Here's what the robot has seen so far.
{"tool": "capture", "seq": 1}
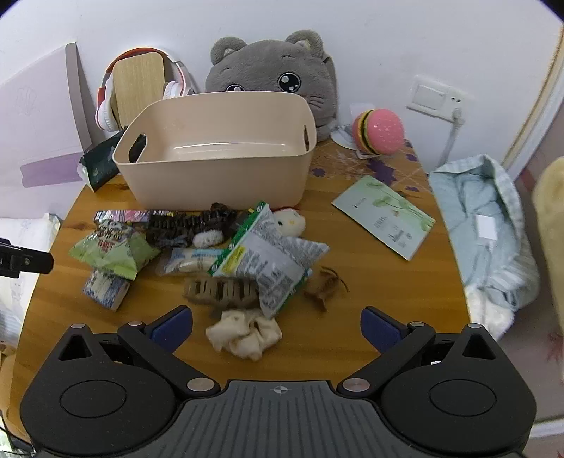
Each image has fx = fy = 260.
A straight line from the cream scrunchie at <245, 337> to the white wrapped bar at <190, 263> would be 12.6cm long.
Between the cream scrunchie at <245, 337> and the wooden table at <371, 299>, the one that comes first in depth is the cream scrunchie.
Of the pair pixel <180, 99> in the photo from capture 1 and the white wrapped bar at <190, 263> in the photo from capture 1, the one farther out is pixel <180, 99> in the photo from capture 1.
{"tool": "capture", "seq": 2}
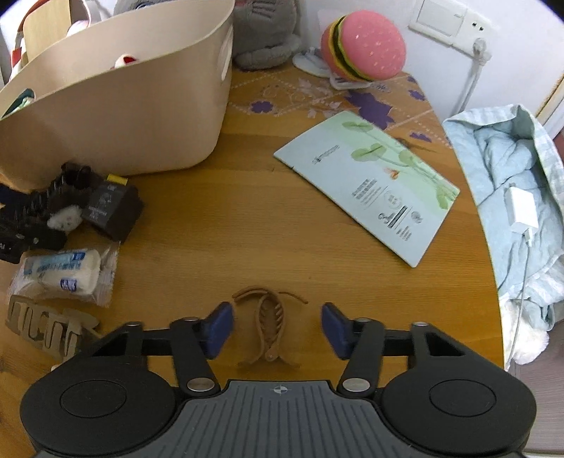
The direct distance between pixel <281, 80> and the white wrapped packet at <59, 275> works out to 31.9cm.
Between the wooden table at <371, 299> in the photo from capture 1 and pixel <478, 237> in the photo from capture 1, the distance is 33.7cm.
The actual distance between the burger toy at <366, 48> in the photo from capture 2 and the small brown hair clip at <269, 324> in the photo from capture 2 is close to 27.1cm.
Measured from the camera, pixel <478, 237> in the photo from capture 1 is 44.4cm away.
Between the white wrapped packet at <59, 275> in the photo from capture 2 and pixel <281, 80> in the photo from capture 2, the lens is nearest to the white wrapped packet at <59, 275> in the photo from capture 2.
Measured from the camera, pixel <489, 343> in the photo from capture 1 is 6.3cm away.
